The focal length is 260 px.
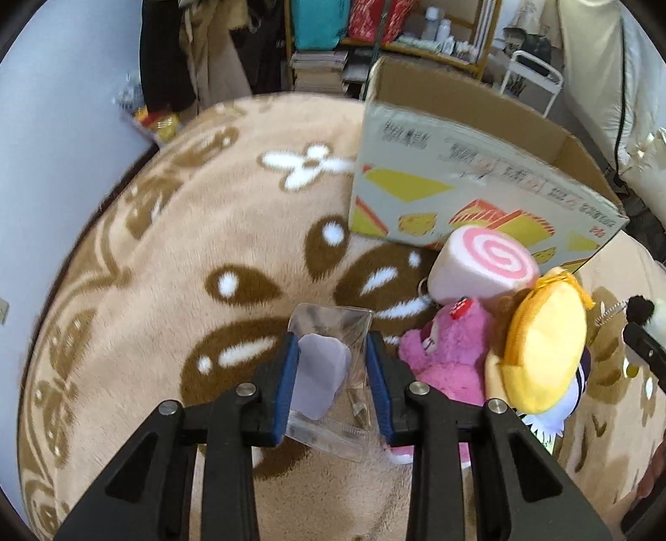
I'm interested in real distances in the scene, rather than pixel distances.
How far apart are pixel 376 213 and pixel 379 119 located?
0.078 m

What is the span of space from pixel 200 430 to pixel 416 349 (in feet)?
0.467

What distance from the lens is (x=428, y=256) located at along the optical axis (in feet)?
0.709

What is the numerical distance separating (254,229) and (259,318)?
7.8 centimetres

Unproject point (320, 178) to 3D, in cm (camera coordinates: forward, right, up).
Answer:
(24.6, -1.3, 9.0)

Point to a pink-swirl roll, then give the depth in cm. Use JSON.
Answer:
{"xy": [485, 267], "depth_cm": 14.7}

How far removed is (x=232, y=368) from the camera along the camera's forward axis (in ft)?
0.538

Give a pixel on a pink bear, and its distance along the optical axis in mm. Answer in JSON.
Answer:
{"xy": [446, 352], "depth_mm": 143}

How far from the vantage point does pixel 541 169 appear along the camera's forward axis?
115 millimetres

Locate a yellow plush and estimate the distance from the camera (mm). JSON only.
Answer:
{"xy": [544, 340], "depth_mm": 106}

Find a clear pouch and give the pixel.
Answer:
[331, 369]

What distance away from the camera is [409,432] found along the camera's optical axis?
6.3cm

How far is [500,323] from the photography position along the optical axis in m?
0.128

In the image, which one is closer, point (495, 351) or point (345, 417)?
point (495, 351)

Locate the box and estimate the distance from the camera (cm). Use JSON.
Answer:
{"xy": [463, 174], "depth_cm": 14.0}

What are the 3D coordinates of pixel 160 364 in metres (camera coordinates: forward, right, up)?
(0.161, -0.132, -0.072)

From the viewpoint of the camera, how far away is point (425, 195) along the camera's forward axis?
6.43 inches

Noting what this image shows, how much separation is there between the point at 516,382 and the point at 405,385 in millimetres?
82

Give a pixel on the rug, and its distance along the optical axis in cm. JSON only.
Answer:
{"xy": [166, 259], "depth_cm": 20.2}

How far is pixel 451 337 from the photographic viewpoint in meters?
0.144

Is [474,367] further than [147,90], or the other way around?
[147,90]

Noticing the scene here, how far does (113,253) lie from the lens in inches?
8.50

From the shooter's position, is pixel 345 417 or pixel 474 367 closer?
pixel 474 367
